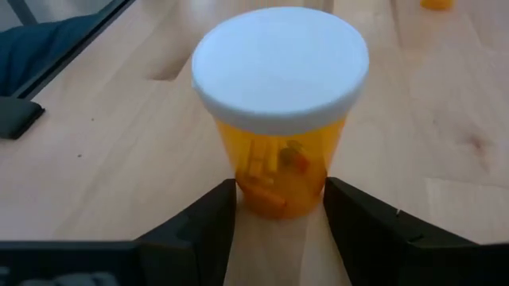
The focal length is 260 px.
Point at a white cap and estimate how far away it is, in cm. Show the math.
Pixel: (281, 58)
Opposite edges: (192, 71), (367, 71)
Apparent size = 367 − 192 = 175 px
Physical size ≈ 3.9 cm
Depth = focal length × physical size ÷ apparent size = 260 × 3.9 ÷ 175 = 5.8 cm
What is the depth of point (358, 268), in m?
0.079
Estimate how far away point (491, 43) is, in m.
0.151
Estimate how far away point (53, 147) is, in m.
0.133
